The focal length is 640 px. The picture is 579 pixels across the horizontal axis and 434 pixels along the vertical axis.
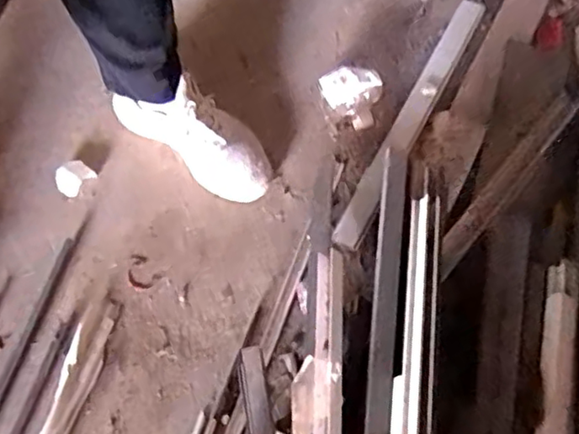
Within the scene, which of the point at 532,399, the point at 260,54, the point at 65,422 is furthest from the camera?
the point at 260,54

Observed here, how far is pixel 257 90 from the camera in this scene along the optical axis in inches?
42.79

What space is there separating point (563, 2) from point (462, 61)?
221 millimetres

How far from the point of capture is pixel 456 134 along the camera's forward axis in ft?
3.337

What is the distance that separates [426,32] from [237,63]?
0.334 meters

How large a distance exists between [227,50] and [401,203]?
0.476m

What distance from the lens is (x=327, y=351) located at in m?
0.768

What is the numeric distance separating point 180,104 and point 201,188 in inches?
5.62

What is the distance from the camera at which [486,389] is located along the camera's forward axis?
778mm

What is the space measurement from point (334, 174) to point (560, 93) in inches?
15.24

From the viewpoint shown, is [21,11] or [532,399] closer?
[532,399]

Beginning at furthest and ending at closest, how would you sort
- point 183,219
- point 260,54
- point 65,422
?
point 260,54 > point 183,219 > point 65,422

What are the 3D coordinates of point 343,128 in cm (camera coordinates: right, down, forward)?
(8.7, -14.3, 103.5)

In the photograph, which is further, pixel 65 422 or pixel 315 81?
pixel 315 81

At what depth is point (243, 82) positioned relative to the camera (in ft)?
3.588

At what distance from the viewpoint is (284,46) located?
1.122m

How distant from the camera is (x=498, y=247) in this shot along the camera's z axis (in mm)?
845

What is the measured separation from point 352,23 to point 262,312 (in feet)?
1.749

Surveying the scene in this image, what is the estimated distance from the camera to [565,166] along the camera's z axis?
3.289ft

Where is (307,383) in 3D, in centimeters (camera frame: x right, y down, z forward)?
(2.2, 19.7, 76.5)

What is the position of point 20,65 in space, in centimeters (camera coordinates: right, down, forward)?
(-49.2, -27.8, 118.1)

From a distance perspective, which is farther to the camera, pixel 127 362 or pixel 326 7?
pixel 326 7

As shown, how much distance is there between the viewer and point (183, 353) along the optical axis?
905 mm
